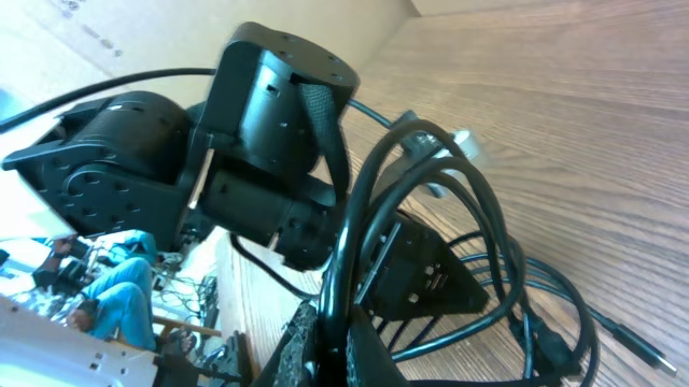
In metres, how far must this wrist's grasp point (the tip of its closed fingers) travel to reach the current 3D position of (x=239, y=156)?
0.118

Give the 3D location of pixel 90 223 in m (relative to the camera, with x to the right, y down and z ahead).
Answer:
(-0.137, 0.017, 0.189)

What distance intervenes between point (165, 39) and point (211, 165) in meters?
0.708

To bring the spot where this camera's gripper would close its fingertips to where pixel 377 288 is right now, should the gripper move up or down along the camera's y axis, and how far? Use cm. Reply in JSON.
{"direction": "down", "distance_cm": 2.2}

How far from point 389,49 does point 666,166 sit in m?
0.681

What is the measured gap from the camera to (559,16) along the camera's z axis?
1.681 feet

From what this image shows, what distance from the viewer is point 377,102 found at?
75.6 centimetres

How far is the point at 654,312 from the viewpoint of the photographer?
256mm

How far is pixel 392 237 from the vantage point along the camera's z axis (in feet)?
0.642

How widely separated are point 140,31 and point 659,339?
92.6cm

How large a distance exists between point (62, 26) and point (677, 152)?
3.205 ft

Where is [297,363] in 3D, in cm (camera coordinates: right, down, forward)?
(-0.8, 3.0, 6.1)

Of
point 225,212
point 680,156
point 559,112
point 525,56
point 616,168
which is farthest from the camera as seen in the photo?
point 525,56

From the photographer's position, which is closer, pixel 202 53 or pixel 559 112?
pixel 559 112

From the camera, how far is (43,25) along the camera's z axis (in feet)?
2.222

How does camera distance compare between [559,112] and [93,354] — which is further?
[559,112]

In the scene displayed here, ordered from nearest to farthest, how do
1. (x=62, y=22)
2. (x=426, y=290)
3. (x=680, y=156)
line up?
1. (x=426, y=290)
2. (x=680, y=156)
3. (x=62, y=22)

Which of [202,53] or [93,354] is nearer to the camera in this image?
[93,354]

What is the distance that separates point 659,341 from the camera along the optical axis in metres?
0.245

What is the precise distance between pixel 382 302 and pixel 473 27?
0.631m

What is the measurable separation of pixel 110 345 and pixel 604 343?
45.4 centimetres

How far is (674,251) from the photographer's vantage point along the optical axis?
26.8cm

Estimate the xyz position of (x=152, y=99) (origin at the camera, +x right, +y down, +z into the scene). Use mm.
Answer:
(-114, -56, 210)

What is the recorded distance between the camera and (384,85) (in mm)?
780

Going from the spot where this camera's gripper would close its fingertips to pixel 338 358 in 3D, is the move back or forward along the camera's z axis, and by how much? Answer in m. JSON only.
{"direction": "back", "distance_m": 0.017}

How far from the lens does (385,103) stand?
2.380 feet

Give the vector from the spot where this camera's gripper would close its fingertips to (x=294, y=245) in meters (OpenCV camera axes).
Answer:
(-0.028, -0.002, 0.118)
